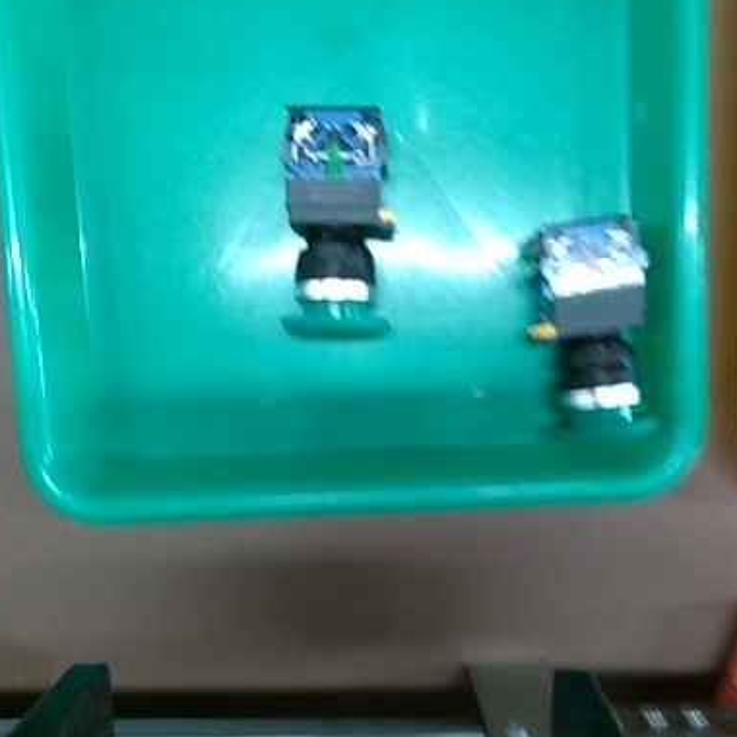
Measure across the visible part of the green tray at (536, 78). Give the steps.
Real size ≈ 25.0 cm
Edge pixels: (0, 234), (703, 234)
Apparent size = 703 - 0 = 703 px
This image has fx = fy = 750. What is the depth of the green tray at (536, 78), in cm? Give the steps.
Distance = focal length * real size / apparent size = 750 * 25.0 / 703 = 26.7 cm
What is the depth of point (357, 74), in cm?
28.2
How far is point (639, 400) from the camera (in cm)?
28.7
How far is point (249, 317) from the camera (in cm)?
29.3
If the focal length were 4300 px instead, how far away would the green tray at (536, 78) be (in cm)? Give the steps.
Distance = focal length * real size / apparent size = 4300 * 25.0 / 703 = 152.9 cm
